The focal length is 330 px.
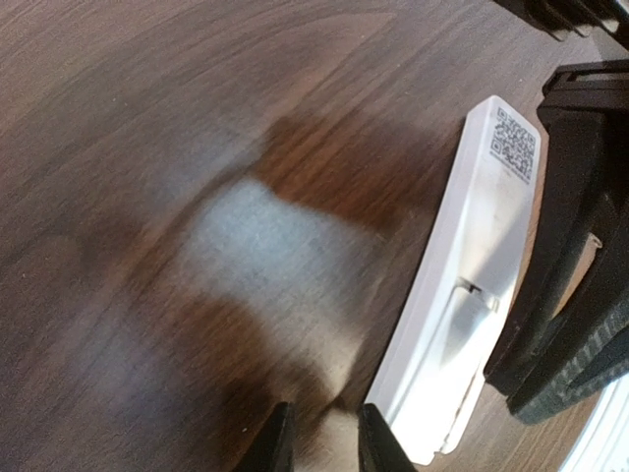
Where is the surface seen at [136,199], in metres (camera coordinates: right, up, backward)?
(-0.065, 0.016, -0.103)

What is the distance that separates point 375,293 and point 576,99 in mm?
95

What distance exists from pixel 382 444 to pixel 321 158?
0.097 m

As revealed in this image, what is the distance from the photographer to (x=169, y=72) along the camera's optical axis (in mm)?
111

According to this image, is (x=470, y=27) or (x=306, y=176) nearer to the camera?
(x=306, y=176)

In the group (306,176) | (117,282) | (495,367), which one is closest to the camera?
(495,367)

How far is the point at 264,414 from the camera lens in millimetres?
105

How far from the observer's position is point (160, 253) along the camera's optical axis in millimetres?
103

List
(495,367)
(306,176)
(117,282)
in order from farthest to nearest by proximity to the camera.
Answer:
(306,176) → (117,282) → (495,367)

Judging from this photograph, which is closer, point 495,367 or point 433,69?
point 495,367

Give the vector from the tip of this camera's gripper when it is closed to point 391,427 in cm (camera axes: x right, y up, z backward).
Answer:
(2.1, -0.5, 0.0)

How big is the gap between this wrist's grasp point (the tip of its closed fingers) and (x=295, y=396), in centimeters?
1.9

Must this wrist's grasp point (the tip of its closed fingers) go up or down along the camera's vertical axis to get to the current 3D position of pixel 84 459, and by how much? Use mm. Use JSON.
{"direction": "down", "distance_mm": 27}

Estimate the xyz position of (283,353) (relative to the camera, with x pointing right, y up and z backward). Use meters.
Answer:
(-0.013, -0.037, -0.109)

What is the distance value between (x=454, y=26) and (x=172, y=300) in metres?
0.202

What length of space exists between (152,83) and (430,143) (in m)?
0.120

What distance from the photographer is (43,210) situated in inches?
3.63

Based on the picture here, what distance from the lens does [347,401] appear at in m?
0.113

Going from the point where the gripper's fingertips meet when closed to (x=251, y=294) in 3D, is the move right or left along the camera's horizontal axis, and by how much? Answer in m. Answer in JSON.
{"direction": "left", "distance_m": 0.025}

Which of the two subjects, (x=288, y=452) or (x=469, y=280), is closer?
(x=288, y=452)

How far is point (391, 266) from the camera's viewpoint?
0.123m

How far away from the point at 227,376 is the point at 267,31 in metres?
0.140

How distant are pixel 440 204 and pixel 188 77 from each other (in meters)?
0.116

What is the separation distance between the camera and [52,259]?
0.092 meters

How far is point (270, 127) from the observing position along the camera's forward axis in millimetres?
118

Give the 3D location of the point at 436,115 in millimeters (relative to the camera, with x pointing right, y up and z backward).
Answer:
(53, 60, -139)

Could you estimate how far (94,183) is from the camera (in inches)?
3.90
